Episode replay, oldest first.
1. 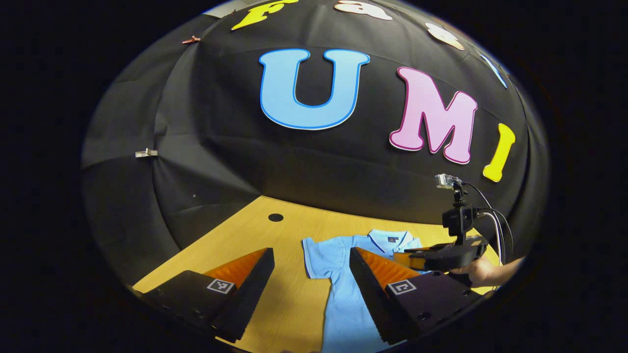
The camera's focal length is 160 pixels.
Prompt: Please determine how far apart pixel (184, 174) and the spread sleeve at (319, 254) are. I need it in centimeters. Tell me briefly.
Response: 58.8 centimetres or so.

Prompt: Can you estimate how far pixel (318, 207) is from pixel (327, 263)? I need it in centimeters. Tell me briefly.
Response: Just about 27.2 centimetres.

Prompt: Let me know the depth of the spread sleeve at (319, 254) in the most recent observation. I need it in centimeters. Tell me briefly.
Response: Around 36.8 centimetres.

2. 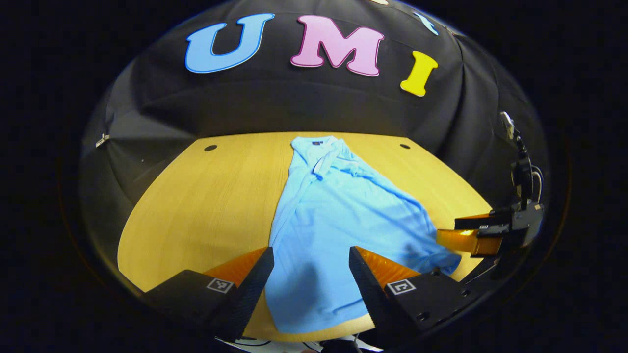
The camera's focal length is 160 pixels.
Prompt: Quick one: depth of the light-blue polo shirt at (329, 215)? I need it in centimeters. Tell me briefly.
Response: The light-blue polo shirt at (329, 215) sits about 27.1 centimetres away.

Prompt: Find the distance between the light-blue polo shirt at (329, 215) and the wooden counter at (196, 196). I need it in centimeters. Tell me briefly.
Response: It's about 29.3 centimetres.

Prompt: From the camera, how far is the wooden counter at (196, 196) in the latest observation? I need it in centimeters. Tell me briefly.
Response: 28.2 centimetres from the camera.

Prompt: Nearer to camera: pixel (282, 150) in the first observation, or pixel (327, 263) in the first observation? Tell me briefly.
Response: Pixel (327, 263) in the first observation is closest.

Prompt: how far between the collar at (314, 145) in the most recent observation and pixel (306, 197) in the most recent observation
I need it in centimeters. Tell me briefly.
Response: 27.1 centimetres

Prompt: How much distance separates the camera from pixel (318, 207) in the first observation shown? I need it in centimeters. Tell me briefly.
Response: 58.5 centimetres or so.

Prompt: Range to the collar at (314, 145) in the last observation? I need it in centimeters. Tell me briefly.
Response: Maybe 51.6 centimetres.

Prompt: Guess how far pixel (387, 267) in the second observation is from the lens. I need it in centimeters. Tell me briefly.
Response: It's roughly 8.9 centimetres from the lens.

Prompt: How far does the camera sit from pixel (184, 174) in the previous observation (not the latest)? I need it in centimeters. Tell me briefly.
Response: Estimated at 47.1 centimetres.

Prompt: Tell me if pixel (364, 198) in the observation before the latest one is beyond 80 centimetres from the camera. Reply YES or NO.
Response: NO

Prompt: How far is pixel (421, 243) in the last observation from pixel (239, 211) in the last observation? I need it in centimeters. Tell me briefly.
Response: About 34.3 centimetres.

